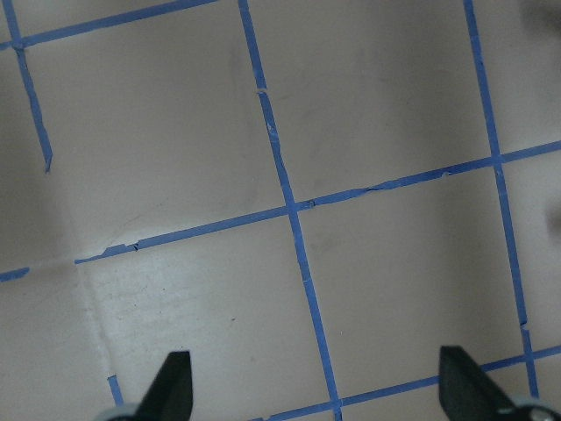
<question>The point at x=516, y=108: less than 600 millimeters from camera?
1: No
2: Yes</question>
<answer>2: Yes</answer>
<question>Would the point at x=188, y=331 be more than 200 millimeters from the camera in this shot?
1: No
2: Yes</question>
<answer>2: Yes</answer>
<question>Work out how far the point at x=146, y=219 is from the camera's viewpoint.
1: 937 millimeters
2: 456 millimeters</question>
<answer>2: 456 millimeters</answer>
